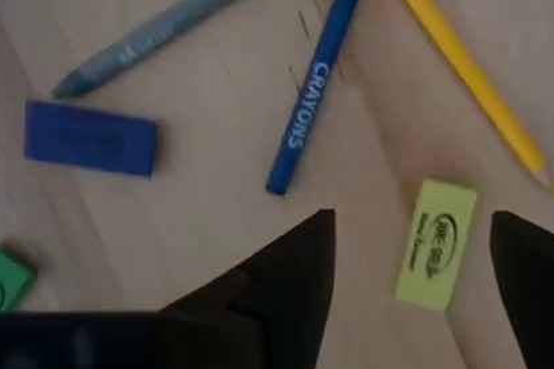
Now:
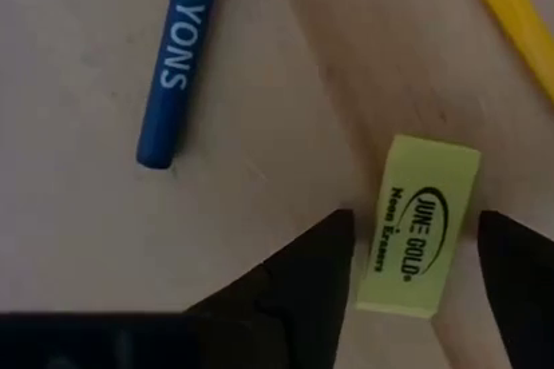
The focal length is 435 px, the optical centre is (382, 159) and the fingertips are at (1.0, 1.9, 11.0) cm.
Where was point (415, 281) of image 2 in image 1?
[435, 279]
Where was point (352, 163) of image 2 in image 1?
[397, 199]
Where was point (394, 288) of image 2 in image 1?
[420, 283]
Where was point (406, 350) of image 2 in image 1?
[426, 336]
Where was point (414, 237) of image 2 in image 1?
[435, 247]
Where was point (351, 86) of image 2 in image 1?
[397, 150]
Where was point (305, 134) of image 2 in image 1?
[368, 179]
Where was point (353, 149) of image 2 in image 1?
[398, 189]
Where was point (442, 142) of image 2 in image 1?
[454, 184]
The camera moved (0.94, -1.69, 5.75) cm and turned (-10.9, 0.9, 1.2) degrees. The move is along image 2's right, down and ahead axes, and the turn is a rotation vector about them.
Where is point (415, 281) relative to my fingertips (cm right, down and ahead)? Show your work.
In image 1: (435, 279)
Lens distortion: small
With the camera's turn undone = (435, 279) rotated by (10.9, -0.9, -1.2) degrees = (428, 192)
Shift in y = 192 − 281 = -89 px
Pixels from centre = 192 − 159 = 33 px
Depth = (focal length × move down − pixels from centre × move ahead) ÷ shift = (435 × (-1.69) − 33 × 5.75) ÷ (-89) = (-735.15 − 189.75) ÷ (-89) = -924.9 ÷ (-89) = 10.4 cm
Right of the camera = (x − centre x) × depth ÷ focal length = (415 − 382) × 10.4 ÷ 435 = 0.8 cm
Down from the camera = (y − centre y) × depth ÷ focal length = (281 − 159) × 10.4 ÷ 435 = 2.9 cm
Offset = (right, down, depth) − fingertips = (0.8, 2.9, 10.4) − (1.0, 1.9, 11.0) = (-0.2, 1.0, -0.6) cm
Between the fingers? yes
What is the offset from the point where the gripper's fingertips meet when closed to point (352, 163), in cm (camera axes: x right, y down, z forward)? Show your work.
In image 1: (397, 199)
Lens distortion: small
With the camera's turn undone = (397, 199) rotated by (10.9, -0.9, -1.2) degrees = (390, 116)
Shift in y = 116 − 163 = -47 px
Pixels from centre = 116 − 159 = -43 px
Depth = (focal length × move down − pixels from centre × move ahead) ÷ shift = (435 × (-1.69) − (-43) × 5.75) ÷ (-47) = (-735.15 − (-247.25)) ÷ (-47) = -487.9 ÷ (-47) = 10.4 cm
Right of the camera = (x − centre x) × depth ÷ focal length = (352 − 382) × 10.4 ÷ 435 = -0.7 cm
Down from the camera = (y − centre y) × depth ÷ focal length = (163 − 159) × 10.4 ÷ 435 = 0.1 cm
Offset = (right, down, depth) − fingertips = (-0.7, 0.1, 10.4) − (1.0, 1.9, 11.0) = (-1.7, -1.8, -0.6) cm
Between the fingers? no
